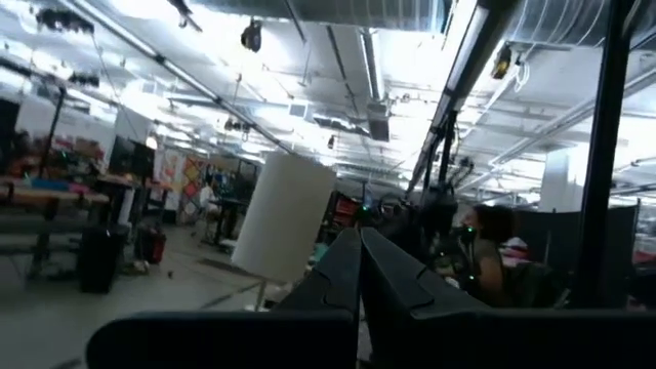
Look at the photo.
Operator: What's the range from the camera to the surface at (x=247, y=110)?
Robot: 584.0 cm
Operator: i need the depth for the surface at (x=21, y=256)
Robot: 330.6 cm
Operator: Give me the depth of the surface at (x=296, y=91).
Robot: 513.7 cm
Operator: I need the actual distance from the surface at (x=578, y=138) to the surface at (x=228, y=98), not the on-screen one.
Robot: 533.1 cm
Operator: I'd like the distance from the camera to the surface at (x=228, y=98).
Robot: 556.4 cm
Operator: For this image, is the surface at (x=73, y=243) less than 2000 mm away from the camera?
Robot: No
